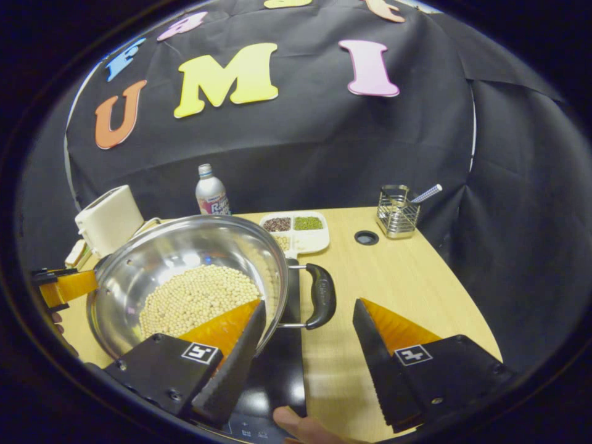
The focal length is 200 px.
[INFO] estimated depth of the surface at (184, 140): 21.3 inches
[INFO] the surface at (269, 124) distance from lens: 21.1 inches
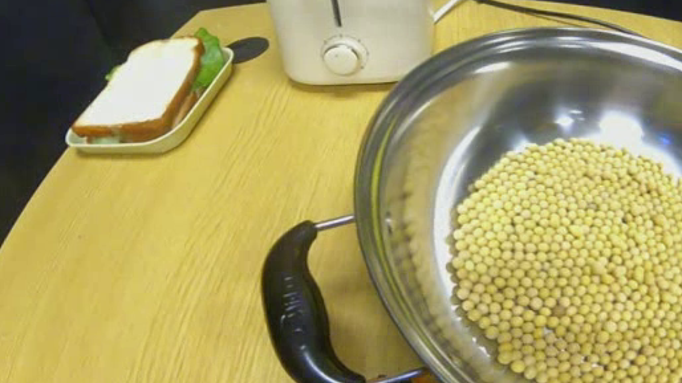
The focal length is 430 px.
[INFO] estimated depth of the surface at (263, 9): 18.6 inches
[INFO] the surface at (515, 196) distance from lens: 8.5 inches
